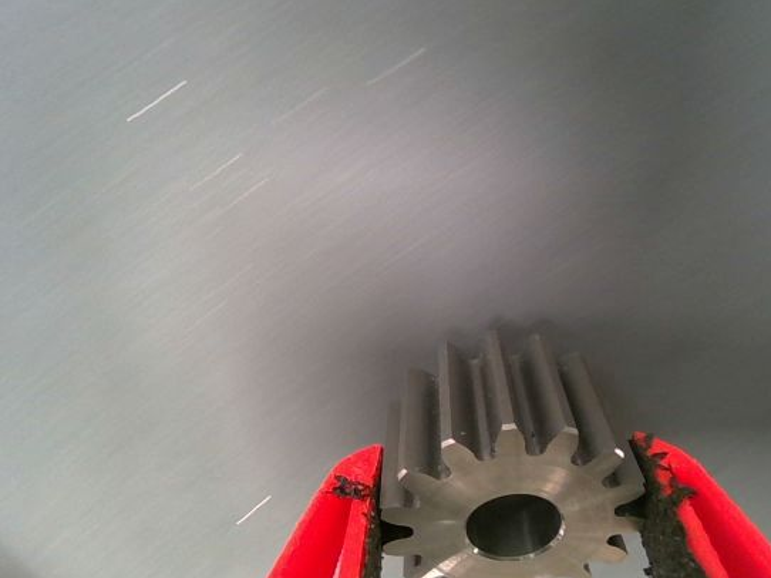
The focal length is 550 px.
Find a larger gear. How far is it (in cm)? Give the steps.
Pixel: (507, 470)
Endpoints: (386, 461), (640, 478)
Apparent span = √((640 - 386)² + (478 - 461)²) = 255 px
Real span ≈ 3.9 cm
Distance from the camera = focal length × real span / apparent span = 550 × 3.9 / 255 = 8.4 cm
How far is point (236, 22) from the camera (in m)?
0.076
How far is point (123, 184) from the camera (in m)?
0.087
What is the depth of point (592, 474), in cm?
7.9
